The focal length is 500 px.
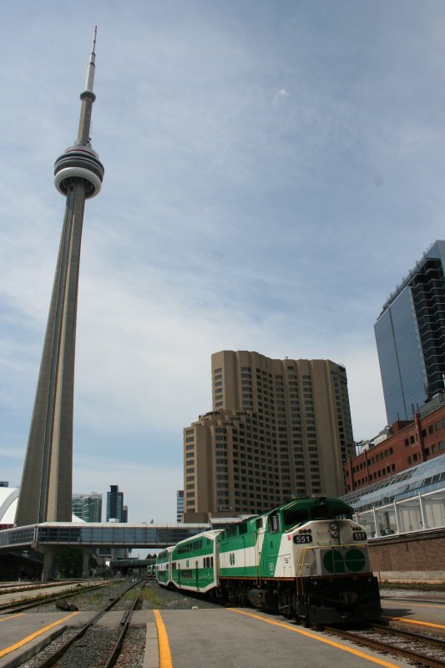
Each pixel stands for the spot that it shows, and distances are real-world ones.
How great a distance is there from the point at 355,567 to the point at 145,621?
8.42m

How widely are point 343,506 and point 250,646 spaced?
7067 mm

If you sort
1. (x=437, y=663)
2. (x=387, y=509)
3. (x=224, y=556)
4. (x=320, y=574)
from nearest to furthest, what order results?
(x=437, y=663) → (x=320, y=574) → (x=224, y=556) → (x=387, y=509)

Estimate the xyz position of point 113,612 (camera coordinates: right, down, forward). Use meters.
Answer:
(-5.39, 13.72, 24.58)

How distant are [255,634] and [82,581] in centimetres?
7325

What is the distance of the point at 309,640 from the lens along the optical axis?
42.4ft

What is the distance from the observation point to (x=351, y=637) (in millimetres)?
13102

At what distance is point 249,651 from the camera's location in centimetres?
1162

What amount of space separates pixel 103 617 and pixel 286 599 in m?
9.31

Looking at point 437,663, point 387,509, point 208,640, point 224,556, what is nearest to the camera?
point 437,663

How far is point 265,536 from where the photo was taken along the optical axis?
19.4m

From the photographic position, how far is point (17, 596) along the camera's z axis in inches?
1464

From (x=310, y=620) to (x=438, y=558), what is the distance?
20.0 meters

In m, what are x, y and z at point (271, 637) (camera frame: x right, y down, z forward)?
(1.33, 8.18, 13.44)

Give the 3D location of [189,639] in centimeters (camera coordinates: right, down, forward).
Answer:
(-91, 832, 1360)

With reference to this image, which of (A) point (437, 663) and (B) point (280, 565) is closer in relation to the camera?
(A) point (437, 663)

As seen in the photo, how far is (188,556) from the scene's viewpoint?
35156mm

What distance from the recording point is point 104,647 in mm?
14148

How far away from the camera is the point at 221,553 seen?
86.6ft

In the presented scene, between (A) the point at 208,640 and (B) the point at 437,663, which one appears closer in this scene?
(B) the point at 437,663

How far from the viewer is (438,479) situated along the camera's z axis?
45.9 metres

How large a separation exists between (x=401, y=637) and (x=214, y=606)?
15355 mm
